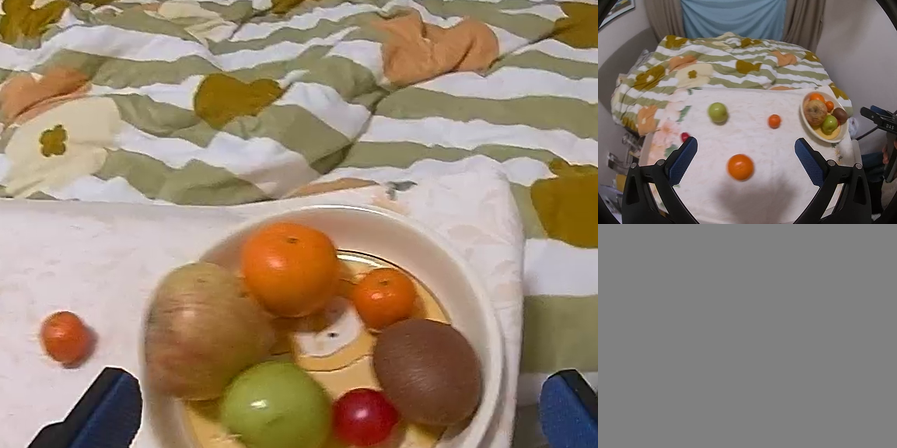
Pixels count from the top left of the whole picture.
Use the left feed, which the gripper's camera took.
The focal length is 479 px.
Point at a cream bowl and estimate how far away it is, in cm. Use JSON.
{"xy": [461, 300], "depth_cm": 25.8}
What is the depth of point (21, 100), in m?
0.862
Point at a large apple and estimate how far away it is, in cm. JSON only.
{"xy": [205, 331], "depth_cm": 21.4}
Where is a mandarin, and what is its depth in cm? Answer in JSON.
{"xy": [385, 298], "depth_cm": 25.3}
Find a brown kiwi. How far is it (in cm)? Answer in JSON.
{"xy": [428, 371], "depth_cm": 20.8}
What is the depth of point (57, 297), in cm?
33.2
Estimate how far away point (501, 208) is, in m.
0.309
